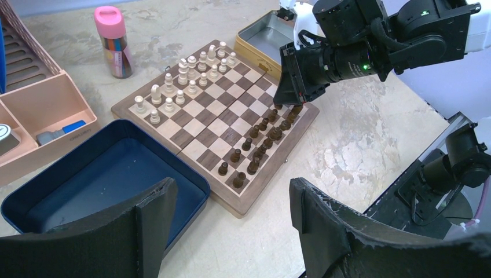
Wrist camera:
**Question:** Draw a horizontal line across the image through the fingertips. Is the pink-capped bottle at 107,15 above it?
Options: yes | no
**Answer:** yes

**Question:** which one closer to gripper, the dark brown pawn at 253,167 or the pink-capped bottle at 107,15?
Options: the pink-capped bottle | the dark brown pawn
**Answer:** the dark brown pawn

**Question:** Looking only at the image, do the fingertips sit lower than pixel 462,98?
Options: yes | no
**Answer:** yes

